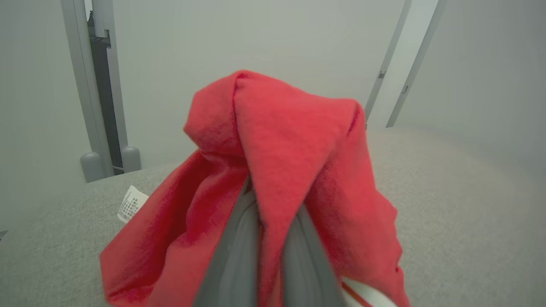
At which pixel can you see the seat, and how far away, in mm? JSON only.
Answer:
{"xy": [448, 192], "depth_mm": 294}

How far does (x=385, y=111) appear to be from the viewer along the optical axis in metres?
1.098

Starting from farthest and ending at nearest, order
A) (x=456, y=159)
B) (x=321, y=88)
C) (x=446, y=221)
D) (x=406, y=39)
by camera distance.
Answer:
(x=406, y=39)
(x=321, y=88)
(x=456, y=159)
(x=446, y=221)

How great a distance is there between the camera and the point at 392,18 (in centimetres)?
89.6

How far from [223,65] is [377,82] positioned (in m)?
0.875

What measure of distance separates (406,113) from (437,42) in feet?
0.992

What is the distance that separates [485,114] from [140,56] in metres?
1.053

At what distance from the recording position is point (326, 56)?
762mm

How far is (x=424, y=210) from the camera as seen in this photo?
250 mm

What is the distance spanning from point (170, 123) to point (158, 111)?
1.81 inches

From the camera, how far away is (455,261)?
0.190m

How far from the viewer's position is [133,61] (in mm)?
430

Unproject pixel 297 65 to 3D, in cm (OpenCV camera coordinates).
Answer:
(8.6, -29.1, 70.2)

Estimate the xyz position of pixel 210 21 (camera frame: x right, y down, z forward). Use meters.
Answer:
(-0.145, -0.304, 0.482)

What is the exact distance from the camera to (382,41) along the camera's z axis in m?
0.937

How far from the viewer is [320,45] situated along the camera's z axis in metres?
0.720

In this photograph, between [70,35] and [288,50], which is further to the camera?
[288,50]

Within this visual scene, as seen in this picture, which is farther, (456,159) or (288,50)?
(288,50)
